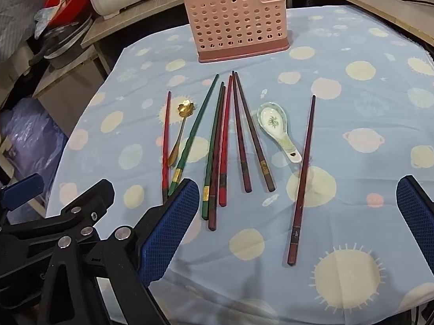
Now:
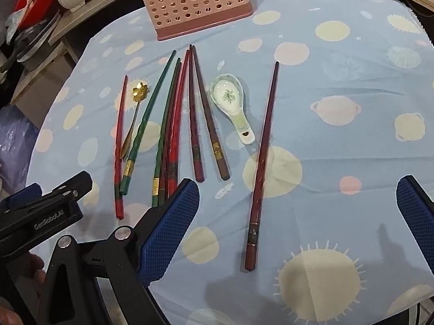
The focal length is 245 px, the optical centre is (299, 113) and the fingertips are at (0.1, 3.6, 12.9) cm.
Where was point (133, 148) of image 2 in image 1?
[182, 158]
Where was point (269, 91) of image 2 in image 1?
[308, 120]
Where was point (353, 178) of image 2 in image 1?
[377, 195]
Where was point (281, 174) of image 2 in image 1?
[319, 189]
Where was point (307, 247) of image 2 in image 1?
[339, 247]
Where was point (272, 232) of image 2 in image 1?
[310, 234]
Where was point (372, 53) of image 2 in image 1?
[394, 93]
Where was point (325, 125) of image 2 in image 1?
[354, 152]
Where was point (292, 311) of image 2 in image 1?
[324, 300]
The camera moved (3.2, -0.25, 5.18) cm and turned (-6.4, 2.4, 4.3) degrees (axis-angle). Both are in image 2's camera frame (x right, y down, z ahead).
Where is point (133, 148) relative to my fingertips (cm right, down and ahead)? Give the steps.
In image 1: (182, 158)
Lens distortion: too large to triangulate
Estimated depth ~ 23.3 cm
Right of the camera ~ -19.1 cm
Down from the camera ~ 4.1 cm
Offset = (right, down, depth) - fingertips = (-19.1, 4.1, 23.3) - (0.1, 3.6, 12.9) = (-19.2, 0.5, 10.4) cm
If I closed now, would that point be between the fingertips? no
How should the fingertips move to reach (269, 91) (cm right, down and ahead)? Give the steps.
In image 1: (308, 120)
Lens distortion: small
Without the rotation = (308, 120) rotated by (6.4, -2.4, -4.3) degrees = (297, 92)
Disparity in x = 297 - 269 = 28 px
Pixels from centre = 297 - 299 = -2 px
Depth = (focal length * move right - pixels from centre * move ahead) / disparity = (245 * 3.2 - (-2) * 5.18) / 28 = (784 - (-10.36)) / 28 = 794.36 / 28 = 28.4 cm
Right of the camera = (x - centre x) * depth / focal length = (269 - 299) * 28.4 / 245 = -3.5 cm
Down from the camera = (y - centre y) * depth / focal length = (91 - 113) * 28.4 / 245 = -2.6 cm
Offset = (right, down, depth) - fingertips = (-3.5, -2.6, 28.4) - (0.1, 3.6, 12.9) = (-3.6, -6.2, 15.5) cm
If I closed now, would that point be between the fingertips? no
